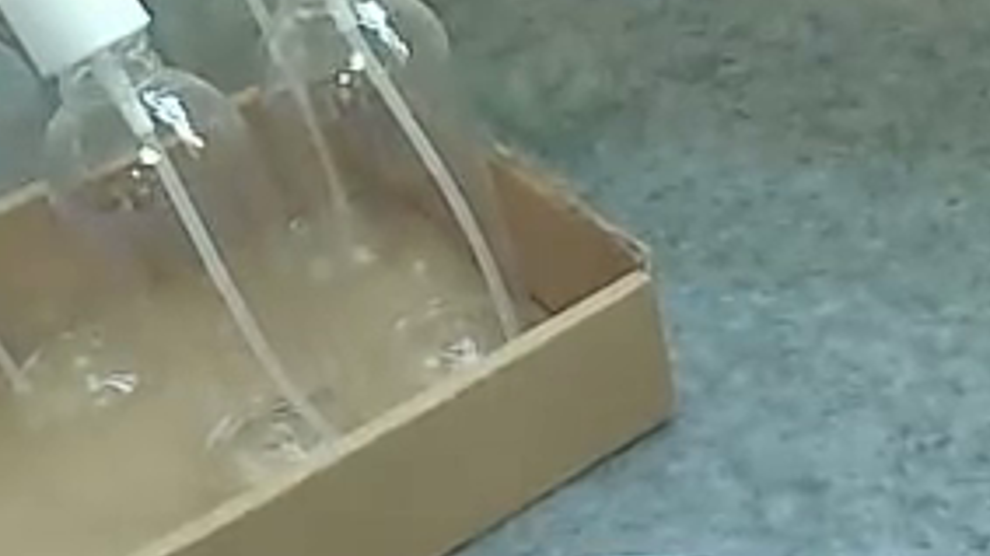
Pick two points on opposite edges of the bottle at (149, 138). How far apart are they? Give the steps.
Real size: about 4.0 cm
Edges: (50, 201), (219, 95)
Apparent size = sqrt((219 - 50)^2 + (201 - 95)^2) = 199 px
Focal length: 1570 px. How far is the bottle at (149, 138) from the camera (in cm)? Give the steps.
Depth = focal length * real size / apparent size = 1570 * 4.0 / 199 = 31.6 cm
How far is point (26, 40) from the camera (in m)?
0.29
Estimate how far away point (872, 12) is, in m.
0.48
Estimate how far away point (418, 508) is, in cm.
31.9
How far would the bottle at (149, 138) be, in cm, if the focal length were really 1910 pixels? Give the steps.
Depth = focal length * real size / apparent size = 1910 * 4.0 / 199 = 38.4 cm
